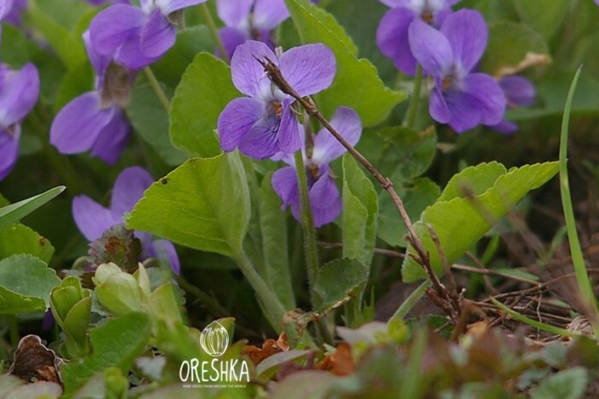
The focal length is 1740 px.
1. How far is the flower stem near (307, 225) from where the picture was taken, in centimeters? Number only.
26.5
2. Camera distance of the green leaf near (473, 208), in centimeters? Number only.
25.5
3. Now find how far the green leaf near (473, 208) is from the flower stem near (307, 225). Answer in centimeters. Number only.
2.6
